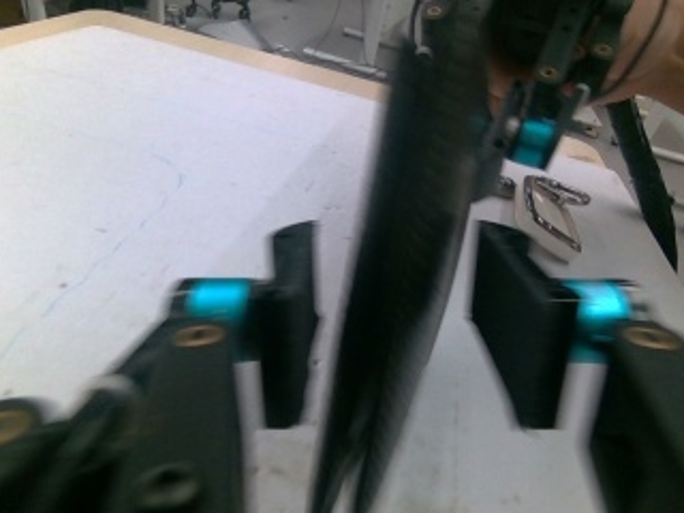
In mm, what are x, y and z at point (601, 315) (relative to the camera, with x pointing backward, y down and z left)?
(-77, 10, -44)

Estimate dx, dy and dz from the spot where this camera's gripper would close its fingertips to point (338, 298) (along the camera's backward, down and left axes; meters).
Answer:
(-0.100, 0.012, 0.014)

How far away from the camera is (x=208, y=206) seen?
24.8 cm

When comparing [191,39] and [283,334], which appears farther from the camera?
[191,39]

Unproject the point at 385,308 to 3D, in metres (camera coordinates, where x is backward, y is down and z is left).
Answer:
(-0.083, 0.009, -0.008)

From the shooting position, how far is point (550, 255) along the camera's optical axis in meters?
0.275

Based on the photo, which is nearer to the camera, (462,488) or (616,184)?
(462,488)

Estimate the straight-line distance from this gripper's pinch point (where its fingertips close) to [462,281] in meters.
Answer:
0.135

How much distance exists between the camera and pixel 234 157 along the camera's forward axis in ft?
0.965

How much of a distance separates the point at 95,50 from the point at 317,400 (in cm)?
36.8

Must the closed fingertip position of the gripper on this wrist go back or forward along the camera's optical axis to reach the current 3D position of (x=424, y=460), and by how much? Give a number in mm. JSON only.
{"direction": "forward", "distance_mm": 45}

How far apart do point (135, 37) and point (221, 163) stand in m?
0.238

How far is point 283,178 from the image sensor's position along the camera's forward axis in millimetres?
284

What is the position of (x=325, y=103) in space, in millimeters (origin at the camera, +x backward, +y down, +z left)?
(-392, -129, 13)

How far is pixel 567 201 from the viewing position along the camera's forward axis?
30.9cm

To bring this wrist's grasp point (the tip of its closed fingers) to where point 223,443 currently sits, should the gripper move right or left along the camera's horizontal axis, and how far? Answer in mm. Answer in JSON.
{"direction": "left", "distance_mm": 26}

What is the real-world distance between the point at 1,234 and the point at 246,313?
179mm

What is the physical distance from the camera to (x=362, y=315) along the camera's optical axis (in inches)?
3.32

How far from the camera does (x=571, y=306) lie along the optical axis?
0.253 feet

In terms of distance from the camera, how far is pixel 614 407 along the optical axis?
0.068 metres

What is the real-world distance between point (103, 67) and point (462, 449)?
37.4 centimetres

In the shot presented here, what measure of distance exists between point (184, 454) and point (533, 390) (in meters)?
0.060

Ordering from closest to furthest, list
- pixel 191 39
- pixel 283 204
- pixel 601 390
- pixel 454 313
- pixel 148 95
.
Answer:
pixel 601 390 < pixel 454 313 < pixel 283 204 < pixel 148 95 < pixel 191 39

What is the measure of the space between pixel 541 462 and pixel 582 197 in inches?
8.20

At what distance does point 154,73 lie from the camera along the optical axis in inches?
14.66

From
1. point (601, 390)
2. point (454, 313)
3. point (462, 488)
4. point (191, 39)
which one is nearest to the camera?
point (601, 390)
